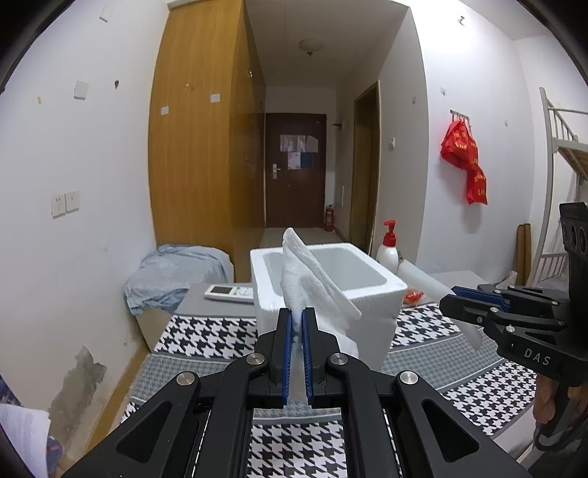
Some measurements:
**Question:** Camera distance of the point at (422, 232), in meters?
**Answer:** It's roughly 1.371 meters from the lens.

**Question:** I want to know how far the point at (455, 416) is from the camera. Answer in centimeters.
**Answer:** I'd estimate 4.2 centimeters.

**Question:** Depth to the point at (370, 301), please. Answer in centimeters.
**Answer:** I'd say 23.9 centimeters.

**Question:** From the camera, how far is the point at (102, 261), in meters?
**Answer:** The depth is 0.819 meters.

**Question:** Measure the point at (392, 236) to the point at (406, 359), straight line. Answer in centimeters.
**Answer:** approx 24.0 centimeters

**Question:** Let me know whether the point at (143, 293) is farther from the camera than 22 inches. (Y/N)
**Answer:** Y.

